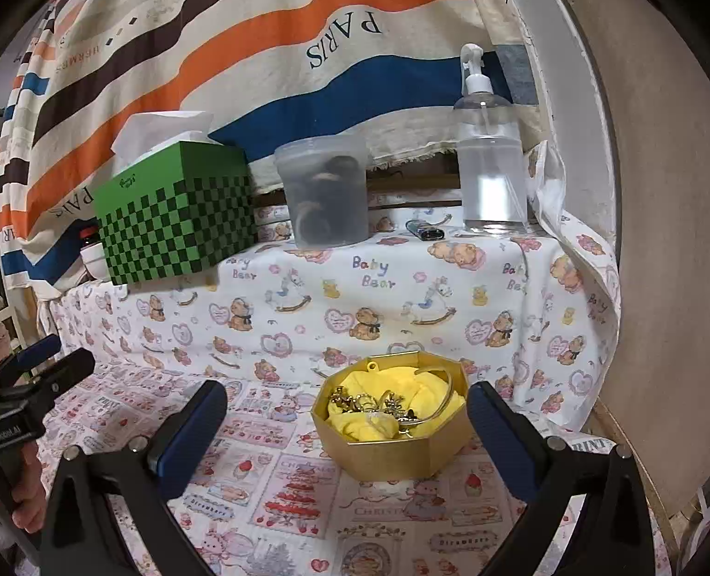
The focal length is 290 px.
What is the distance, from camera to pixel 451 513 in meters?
0.129

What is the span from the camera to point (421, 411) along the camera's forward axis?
0.206 m

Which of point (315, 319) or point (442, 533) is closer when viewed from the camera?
point (442, 533)

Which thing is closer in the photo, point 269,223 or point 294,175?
point 294,175

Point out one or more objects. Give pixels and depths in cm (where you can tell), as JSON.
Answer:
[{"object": "wall", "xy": [651, 266]}, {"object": "gold bangle", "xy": [442, 406]}, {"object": "gold octagonal jewelry box", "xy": [392, 456], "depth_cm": 15.1}, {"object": "lighter", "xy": [424, 229], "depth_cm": 24.9}]

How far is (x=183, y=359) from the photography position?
0.315 metres

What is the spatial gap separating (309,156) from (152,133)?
0.796 ft

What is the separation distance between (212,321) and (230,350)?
39 mm

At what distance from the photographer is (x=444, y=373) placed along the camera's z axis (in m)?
0.227

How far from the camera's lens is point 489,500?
13.3cm

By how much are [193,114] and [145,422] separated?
35.0 centimetres

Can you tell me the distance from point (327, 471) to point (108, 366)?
0.434m

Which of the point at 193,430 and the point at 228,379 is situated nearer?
the point at 193,430

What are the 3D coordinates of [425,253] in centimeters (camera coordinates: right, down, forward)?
(5.8, -2.9, 22.8)

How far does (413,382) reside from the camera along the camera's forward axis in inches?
9.53

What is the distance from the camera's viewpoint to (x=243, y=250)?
319mm

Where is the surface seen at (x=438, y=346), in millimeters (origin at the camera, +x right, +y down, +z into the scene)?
(77, 54, 251)

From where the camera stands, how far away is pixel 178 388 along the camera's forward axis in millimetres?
287
